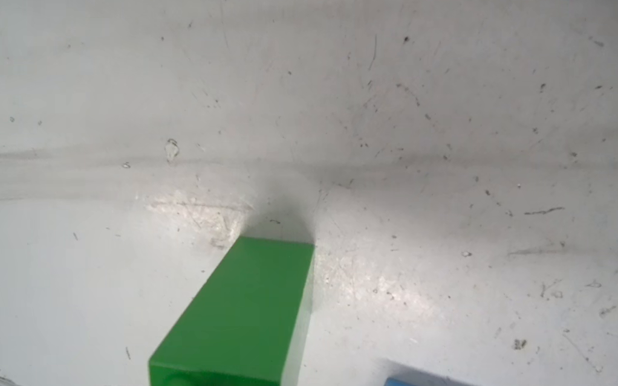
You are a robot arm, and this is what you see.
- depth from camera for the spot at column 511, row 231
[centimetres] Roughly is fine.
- approximately 16 cm
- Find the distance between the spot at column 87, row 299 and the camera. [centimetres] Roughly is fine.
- approximately 18 cm
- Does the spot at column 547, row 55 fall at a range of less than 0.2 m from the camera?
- yes
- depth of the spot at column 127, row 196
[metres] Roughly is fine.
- approximately 0.16 m
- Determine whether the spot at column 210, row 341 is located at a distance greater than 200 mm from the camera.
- no
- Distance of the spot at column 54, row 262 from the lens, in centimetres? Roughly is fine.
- approximately 17 cm
